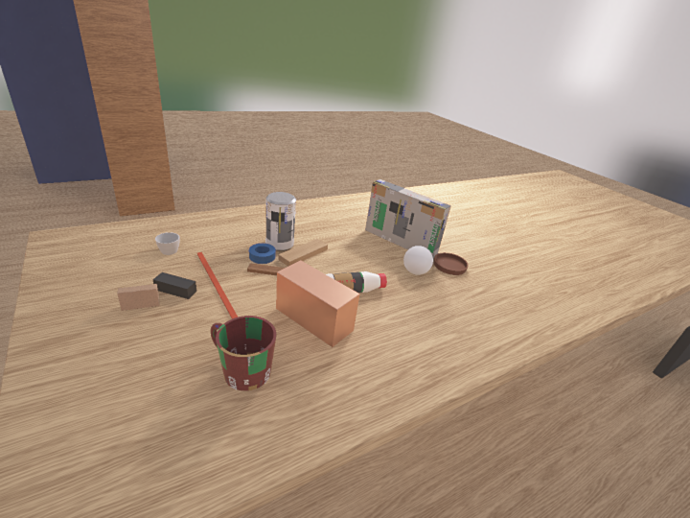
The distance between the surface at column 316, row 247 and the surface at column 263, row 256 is 13 cm.
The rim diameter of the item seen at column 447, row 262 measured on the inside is 7 cm.
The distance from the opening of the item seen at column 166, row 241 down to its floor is 3 cm.
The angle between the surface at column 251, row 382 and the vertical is 6°.
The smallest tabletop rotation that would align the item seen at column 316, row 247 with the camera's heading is 38°.
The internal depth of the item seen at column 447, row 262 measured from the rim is 1 cm.
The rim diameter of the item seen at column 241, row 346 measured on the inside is 8 cm.
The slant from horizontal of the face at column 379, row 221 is 90°.
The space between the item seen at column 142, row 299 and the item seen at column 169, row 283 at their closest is 2 cm.
